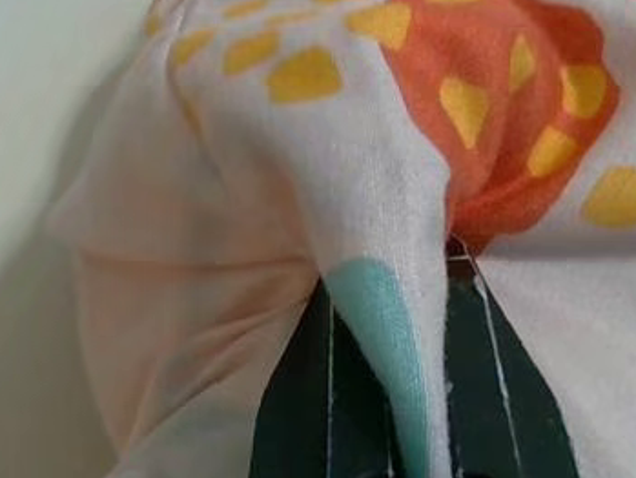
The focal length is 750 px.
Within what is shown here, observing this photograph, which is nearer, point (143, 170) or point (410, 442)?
point (410, 442)

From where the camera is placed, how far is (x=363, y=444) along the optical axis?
0.229 ft

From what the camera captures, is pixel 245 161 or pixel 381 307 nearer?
pixel 381 307

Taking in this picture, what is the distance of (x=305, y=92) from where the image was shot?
97mm

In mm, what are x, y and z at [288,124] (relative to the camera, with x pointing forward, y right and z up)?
(92, -4, 14)

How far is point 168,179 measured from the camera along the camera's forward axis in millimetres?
129

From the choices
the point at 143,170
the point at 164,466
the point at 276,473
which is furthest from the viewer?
the point at 143,170

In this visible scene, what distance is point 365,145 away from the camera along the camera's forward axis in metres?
0.084

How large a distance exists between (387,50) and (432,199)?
2.7 centimetres

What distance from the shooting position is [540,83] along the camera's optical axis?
0.110 m

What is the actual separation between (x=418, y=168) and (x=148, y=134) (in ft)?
0.215

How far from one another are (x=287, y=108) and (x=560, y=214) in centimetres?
4.3

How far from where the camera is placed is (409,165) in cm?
8.4

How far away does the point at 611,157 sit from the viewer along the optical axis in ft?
0.356

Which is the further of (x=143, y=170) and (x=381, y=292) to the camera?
(x=143, y=170)

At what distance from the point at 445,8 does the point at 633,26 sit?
34 millimetres

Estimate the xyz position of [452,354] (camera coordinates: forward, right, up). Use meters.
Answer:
(0.075, 0.014, -0.011)

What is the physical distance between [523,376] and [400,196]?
0.074 feet

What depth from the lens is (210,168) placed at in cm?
11.6

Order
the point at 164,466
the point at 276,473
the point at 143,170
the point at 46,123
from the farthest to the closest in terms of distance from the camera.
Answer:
1. the point at 46,123
2. the point at 143,170
3. the point at 164,466
4. the point at 276,473

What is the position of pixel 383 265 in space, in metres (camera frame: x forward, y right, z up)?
(0.076, 0.007, -0.003)

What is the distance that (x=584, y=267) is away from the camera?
0.356 feet

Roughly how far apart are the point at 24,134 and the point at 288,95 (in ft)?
0.670
